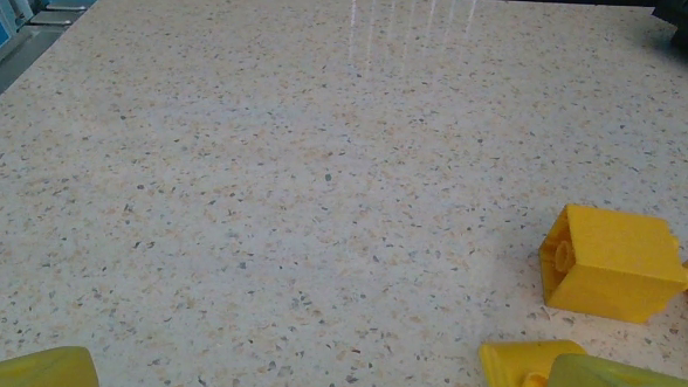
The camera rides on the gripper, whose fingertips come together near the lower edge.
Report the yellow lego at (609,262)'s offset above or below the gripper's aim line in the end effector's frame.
2.1 centimetres down
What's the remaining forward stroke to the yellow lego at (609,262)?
7.6 centimetres
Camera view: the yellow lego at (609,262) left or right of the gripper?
right
